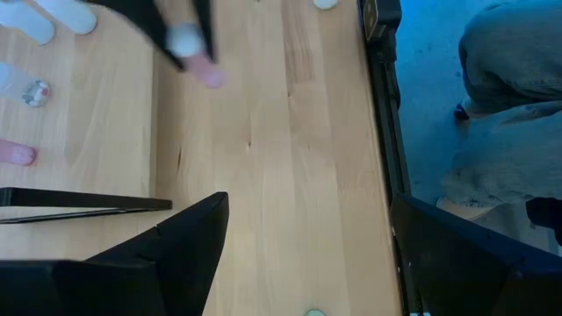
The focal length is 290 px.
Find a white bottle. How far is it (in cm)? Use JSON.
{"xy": [26, 89], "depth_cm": 32.0}
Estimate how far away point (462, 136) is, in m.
1.102
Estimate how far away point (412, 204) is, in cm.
9.3
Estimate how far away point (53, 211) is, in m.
0.301
